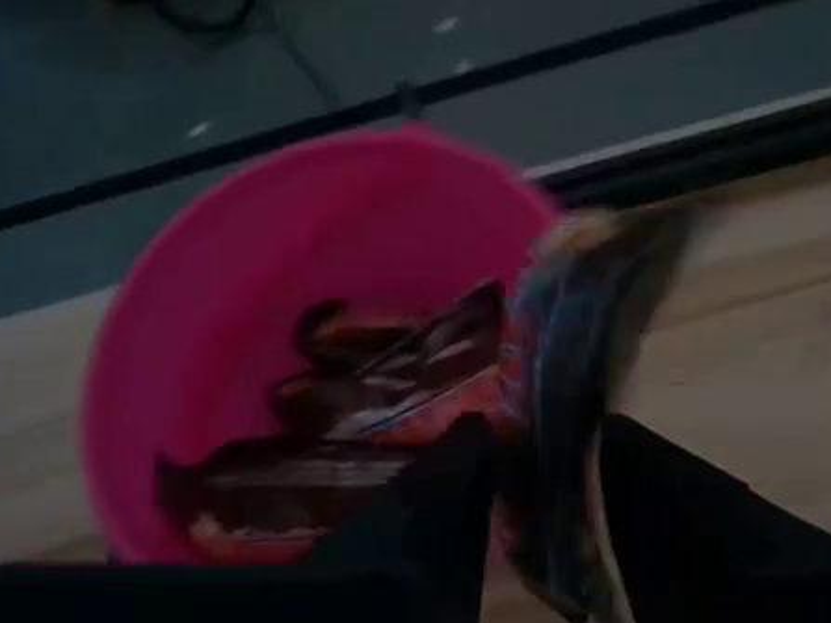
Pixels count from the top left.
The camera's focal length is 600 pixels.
Would pulling the hot pink bucket seen at column 250, row 318 to the left bring it closer to the centre of the photo?
1) no
2) yes
=> 1) no
Sweeping sideways from the photo's centre, which direction gets you to the dark brown bar seen at column 569, row 372 before you hit the edge, right or left?
1) left
2) right
=> 2) right
Should the camera swing left or right to bring the dark brown bar seen at column 569, row 372 toward the centre of the view?
1) left
2) right
=> 2) right
Does hugging the left side of the frame give more or less clearance from the hot pink bucket seen at column 250, row 318 than hugging the right side?
1) less
2) more
=> 1) less
